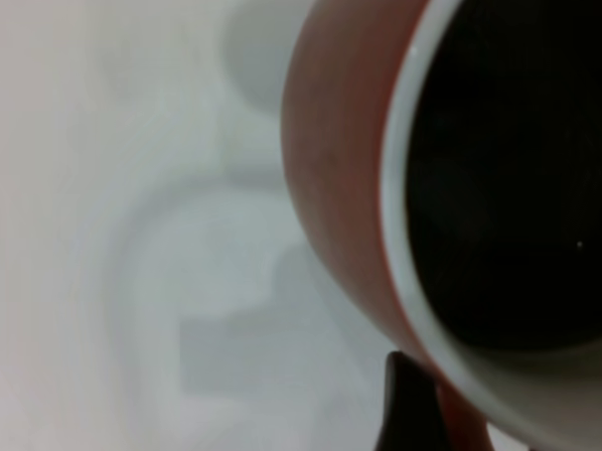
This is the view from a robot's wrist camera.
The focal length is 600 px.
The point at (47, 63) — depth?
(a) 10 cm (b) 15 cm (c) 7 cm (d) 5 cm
(b) 15 cm

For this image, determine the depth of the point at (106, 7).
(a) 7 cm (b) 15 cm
(b) 15 cm

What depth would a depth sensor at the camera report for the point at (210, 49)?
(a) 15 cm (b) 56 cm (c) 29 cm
(a) 15 cm

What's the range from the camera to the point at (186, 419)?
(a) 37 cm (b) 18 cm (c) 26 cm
(b) 18 cm

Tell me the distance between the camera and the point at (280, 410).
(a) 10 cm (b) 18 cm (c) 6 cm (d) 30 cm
(b) 18 cm

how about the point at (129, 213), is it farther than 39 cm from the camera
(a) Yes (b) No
(b) No

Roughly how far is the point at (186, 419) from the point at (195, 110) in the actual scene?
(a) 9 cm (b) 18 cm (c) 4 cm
(a) 9 cm

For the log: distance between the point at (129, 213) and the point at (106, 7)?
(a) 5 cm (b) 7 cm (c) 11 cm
(a) 5 cm

